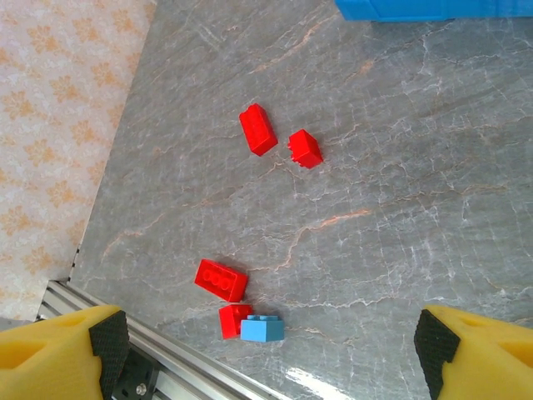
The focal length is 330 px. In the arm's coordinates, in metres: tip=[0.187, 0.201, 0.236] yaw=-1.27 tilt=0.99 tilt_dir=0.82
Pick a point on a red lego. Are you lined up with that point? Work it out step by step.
Red lego: at (260, 135)
Going straight down, the gripper lands at: (436, 318)
Offset right in the image: about -0.163 m
Offset up in the image: about 0.215 m
Image right, in the arm's axes = (cos(yaw), sin(yaw)) = (cos(-1.27), sin(-1.27)) = (0.296, -0.955)
Image up, in the arm's axes = (-sin(yaw), cos(yaw)) = (0.955, 0.296)
Move = offset right * image right + offset up * image up = -0.163 * (0.296, -0.955) + 0.215 * (0.955, 0.296) = (0.157, 0.219) m
Goal = tip + move = (0.187, 0.201) + (0.157, 0.219) = (0.344, 0.420) m
Length of the move = sqrt(0.157^2 + 0.219^2) = 0.269 m
Lined up (within 0.02 m)? 0.269 >= 0.02, so no
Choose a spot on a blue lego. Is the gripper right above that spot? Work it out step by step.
Blue lego: at (260, 328)
Going straight down, the gripper lands at: (436, 318)
Offset right in the image: about -0.154 m
Offset up in the image: about -0.009 m
Image right, in the arm's axes = (cos(yaw), sin(yaw)) = (cos(-1.27), sin(-1.27)) = (0.296, -0.955)
Image up, in the arm's axes = (-sin(yaw), cos(yaw)) = (0.955, 0.296)
Move = offset right * image right + offset up * image up = -0.154 * (0.296, -0.955) + (-0.009) * (0.955, 0.296) = (-0.054, 0.144) m
Goal = tip + move = (0.187, 0.201) + (-0.054, 0.144) = (0.133, 0.345) m
Length of the move = sqrt((-0.054)^2 + 0.144^2) = 0.154 m
Lined up (within 0.02 m)? 0.154 >= 0.02, so no
